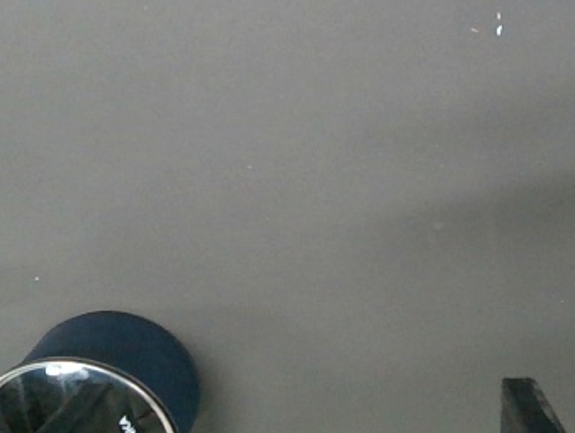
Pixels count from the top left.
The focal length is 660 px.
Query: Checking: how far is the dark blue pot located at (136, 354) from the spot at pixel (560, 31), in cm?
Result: It's about 42.6 centimetres.
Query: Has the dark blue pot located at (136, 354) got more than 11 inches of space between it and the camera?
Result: yep
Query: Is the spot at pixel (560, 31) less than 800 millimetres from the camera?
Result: yep
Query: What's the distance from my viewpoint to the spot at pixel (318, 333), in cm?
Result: The camera is 59.0 centimetres from the spot at pixel (318, 333).
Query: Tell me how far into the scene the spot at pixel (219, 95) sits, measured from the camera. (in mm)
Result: That's 522 millimetres.
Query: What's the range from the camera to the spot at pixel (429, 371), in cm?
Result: 59.1 centimetres or so.
